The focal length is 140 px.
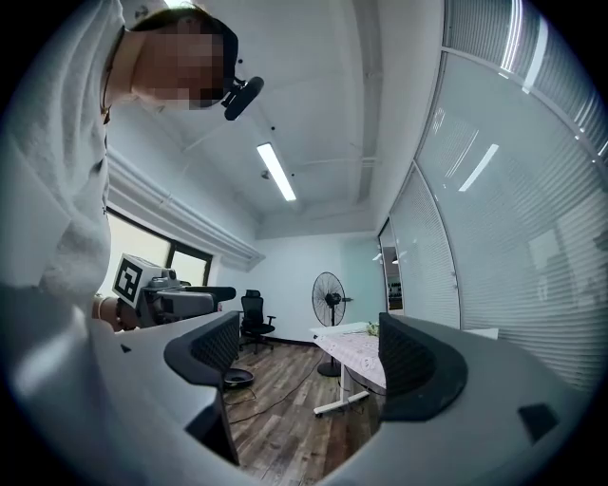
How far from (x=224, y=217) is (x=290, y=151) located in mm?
1856

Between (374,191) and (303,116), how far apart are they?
6.686ft

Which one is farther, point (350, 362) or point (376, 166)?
point (376, 166)

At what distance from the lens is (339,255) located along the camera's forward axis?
3113 mm

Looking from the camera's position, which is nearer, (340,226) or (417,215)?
(417,215)

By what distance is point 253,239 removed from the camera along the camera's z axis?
12.037 feet

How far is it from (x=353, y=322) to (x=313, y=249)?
178.5 centimetres

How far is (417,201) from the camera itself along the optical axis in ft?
4.360

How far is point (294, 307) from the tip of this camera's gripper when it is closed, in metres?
3.127

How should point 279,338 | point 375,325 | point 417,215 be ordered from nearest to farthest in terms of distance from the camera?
1. point 375,325
2. point 417,215
3. point 279,338

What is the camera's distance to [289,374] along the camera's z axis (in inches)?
58.60

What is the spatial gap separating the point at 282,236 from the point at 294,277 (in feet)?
3.632

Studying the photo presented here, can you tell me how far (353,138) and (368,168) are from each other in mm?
904

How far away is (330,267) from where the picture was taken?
3068 millimetres

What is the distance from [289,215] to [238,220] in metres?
1.324

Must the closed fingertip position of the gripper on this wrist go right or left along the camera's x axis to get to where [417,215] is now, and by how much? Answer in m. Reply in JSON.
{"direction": "right", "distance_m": 1.254}

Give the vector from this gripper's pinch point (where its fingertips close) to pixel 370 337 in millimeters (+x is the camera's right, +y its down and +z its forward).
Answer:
(439, 587, 721)

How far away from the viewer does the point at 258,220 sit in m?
3.944

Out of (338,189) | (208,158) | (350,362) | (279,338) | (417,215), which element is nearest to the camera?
(350,362)

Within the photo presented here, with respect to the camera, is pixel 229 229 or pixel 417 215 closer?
pixel 417 215

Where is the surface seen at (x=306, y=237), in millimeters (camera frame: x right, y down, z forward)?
(0, -132, 3460)

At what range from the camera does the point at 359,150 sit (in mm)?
2164

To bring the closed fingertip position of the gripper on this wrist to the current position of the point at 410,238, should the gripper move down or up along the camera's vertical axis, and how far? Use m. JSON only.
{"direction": "up", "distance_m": 0.110}

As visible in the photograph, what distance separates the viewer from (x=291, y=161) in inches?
100.73

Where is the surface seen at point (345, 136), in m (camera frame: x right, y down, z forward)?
(0.662, -1.825, 2.073)

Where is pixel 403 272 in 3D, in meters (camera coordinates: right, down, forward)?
(1.389, 0.426, 1.816)

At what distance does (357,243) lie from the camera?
10.249ft
